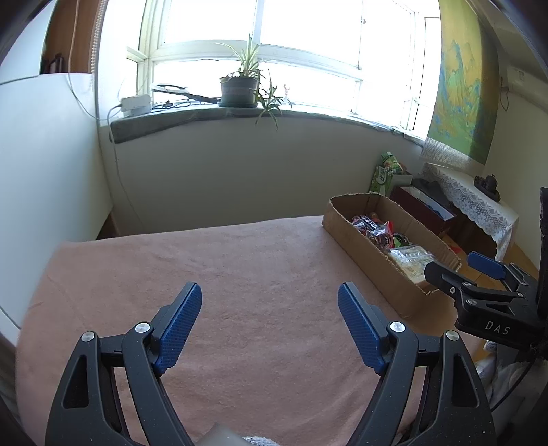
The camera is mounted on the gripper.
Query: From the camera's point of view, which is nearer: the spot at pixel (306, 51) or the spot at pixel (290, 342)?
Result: spot at pixel (290, 342)
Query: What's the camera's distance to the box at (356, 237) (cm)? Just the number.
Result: 31.8
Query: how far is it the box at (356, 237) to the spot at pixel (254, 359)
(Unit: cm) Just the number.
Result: 23.5
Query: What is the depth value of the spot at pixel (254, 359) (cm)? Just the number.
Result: 20.5
